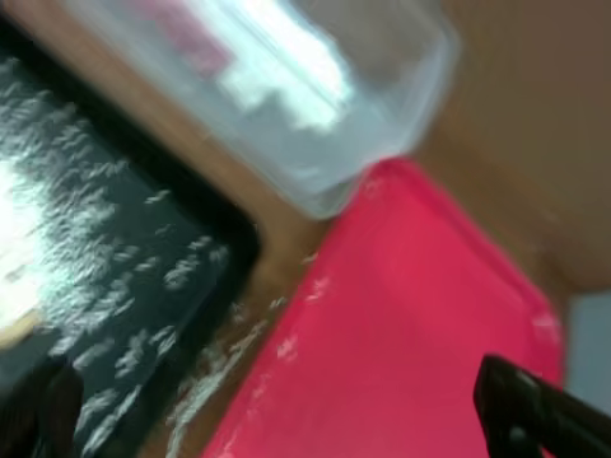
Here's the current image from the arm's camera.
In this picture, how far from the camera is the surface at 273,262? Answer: 321mm
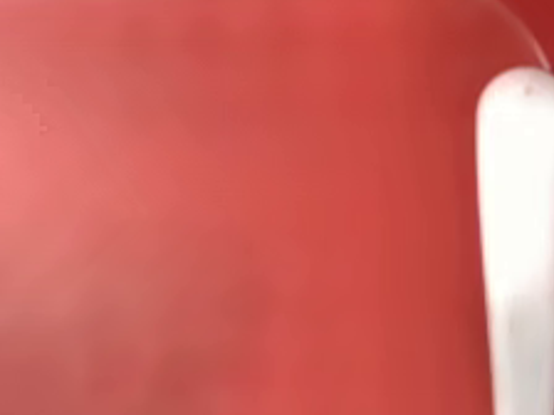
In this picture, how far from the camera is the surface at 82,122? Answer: 204mm
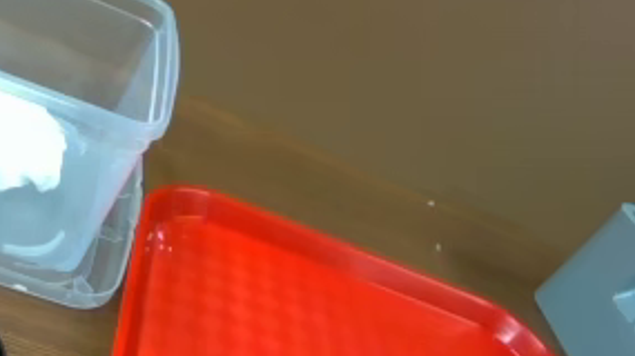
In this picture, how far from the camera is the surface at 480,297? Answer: 532mm
